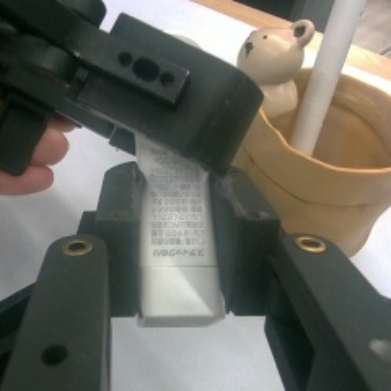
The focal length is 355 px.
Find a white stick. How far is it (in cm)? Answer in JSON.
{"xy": [328, 66], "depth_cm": 15.6}
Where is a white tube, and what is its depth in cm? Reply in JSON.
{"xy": [176, 245], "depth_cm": 8.3}
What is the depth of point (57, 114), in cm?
14.7
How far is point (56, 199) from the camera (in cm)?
21.3
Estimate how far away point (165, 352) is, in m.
0.153
